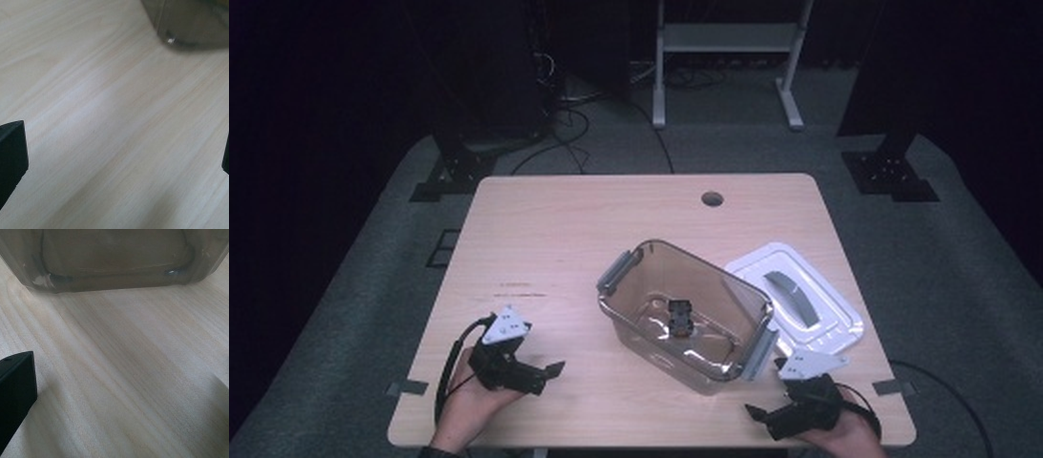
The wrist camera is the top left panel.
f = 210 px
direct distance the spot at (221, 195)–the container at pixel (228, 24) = 17.7 centimetres
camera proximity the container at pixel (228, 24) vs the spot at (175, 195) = the spot at (175, 195)
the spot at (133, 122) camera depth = 15.4 centimetres
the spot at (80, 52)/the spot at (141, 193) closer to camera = the spot at (141, 193)
